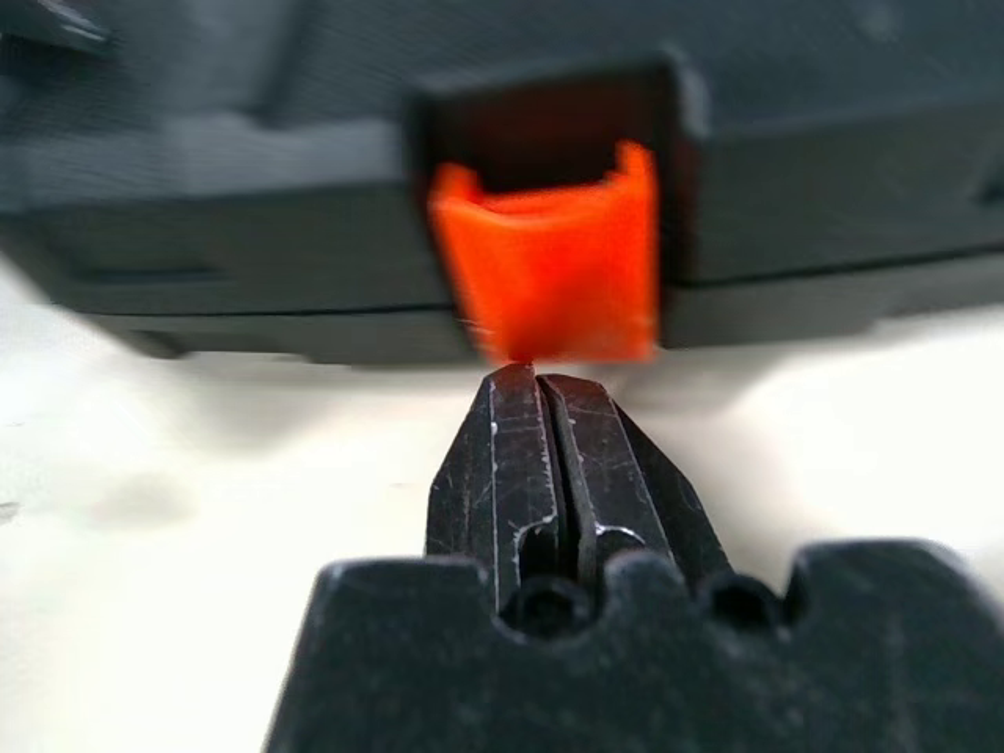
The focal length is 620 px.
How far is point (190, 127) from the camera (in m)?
0.086
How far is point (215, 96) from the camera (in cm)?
8.6
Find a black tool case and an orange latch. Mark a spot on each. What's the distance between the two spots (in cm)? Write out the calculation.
Black tool case: pixel (217, 163), depth ~ 8.4 cm
Orange latch: pixel (552, 265), depth ~ 8.4 cm
Gap in the image plane ~ 4.8 cm
Depth gap = 8.4 - 8.4 = 0.0 cm
Total distance = sqrt(gap in the image plane**2 + depth gap**2) = sqrt(4.8**2 + 0.0**2) = 4.8 cm
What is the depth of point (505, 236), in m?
0.081
